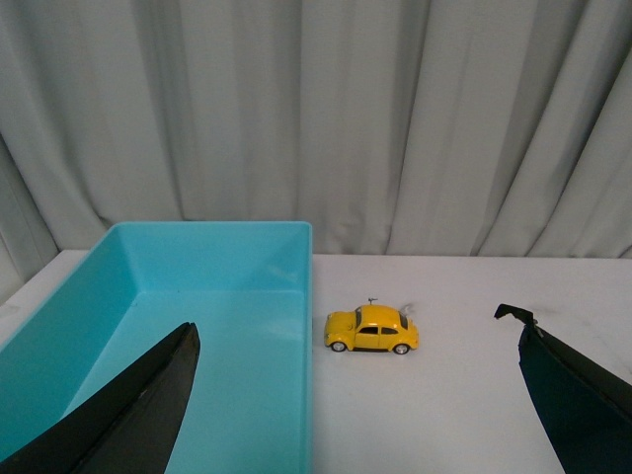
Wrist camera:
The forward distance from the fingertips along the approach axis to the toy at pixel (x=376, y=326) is 24.3 cm.
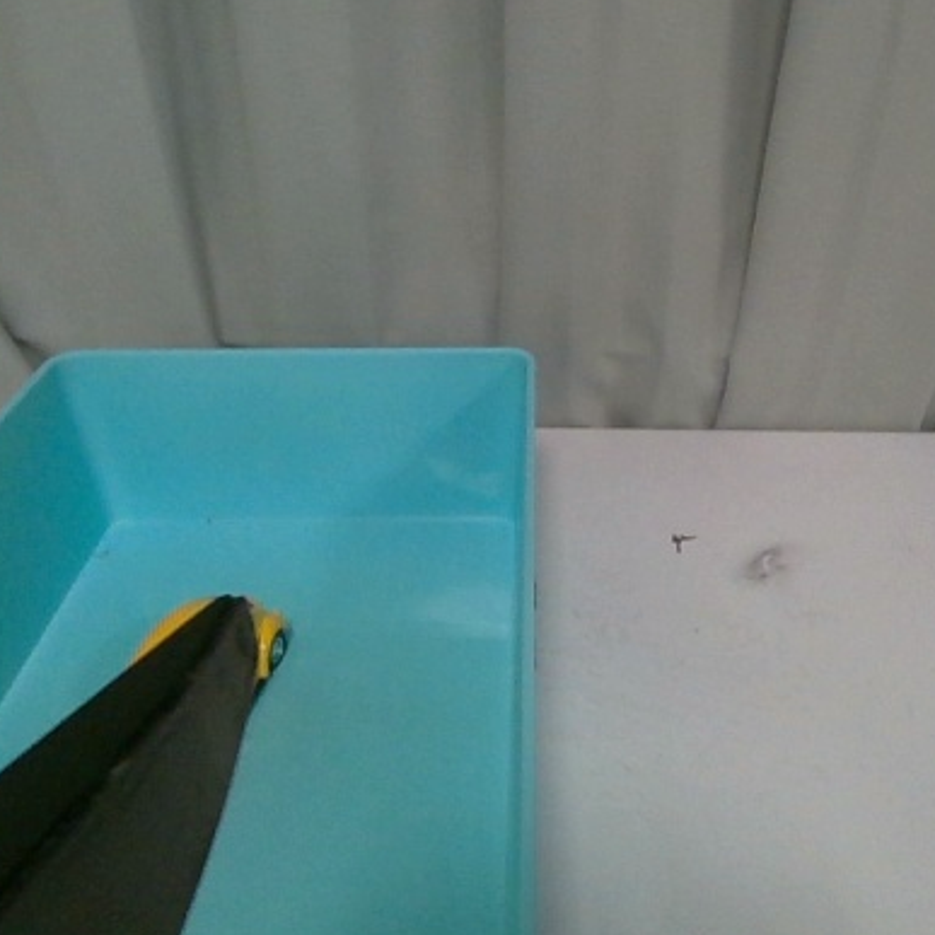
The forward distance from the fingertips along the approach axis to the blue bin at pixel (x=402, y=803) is 17.1 cm.
